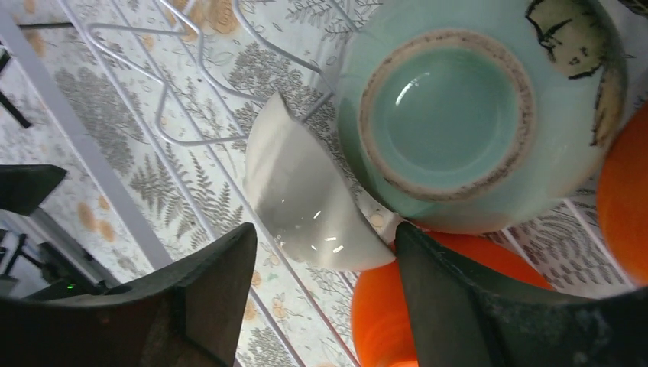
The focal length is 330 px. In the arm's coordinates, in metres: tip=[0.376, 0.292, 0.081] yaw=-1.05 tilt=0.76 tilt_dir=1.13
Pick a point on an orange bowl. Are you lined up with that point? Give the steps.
Orange bowl: at (622, 195)
Spot straight below the gripper: (325, 227)
Gap right in the picture ≈ 0.109 m
Gap up in the picture ≈ 0.019 m
Picture right, in the arm's axes = (cos(yaw), sin(yaw)) = (cos(-1.05), sin(-1.05)) = (0.498, -0.867)
Picture up, in the arm's axes = (-sin(yaw), cos(yaw)) = (0.867, 0.498)
Move = gap right · picture right + gap up · picture up = 0.109 · (0.498, -0.867) + 0.019 · (0.867, 0.498) = (0.071, -0.085) m
Target = tip + move = (0.376, 0.292) + (0.071, -0.085) = (0.447, 0.207) m
Length of the move = √(0.071² + (-0.085)²) = 0.111 m
Lined up (within 0.02 m)? 0.111 ≥ 0.02, so no
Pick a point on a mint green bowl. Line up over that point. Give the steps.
Mint green bowl: at (482, 83)
Spot straight below the gripper: (325, 227)
Gap right in the picture ≈ 0.059 m
Gap up in the picture ≈ 0.061 m
Picture right, in the arm's axes = (cos(yaw), sin(yaw)) = (cos(-1.05), sin(-1.05)) = (0.498, -0.867)
Picture up, in the arm's axes = (-sin(yaw), cos(yaw)) = (0.867, 0.498)
Move = gap right · picture right + gap up · picture up = 0.059 · (0.498, -0.867) + 0.061 · (0.867, 0.498) = (0.082, -0.021) m
Target = tip + move = (0.376, 0.292) + (0.082, -0.021) = (0.458, 0.271) m
Length of the move = √(0.082² + (-0.021)²) = 0.085 m
Already lined up (within 0.02 m)? 0.085 ≥ 0.02, so no
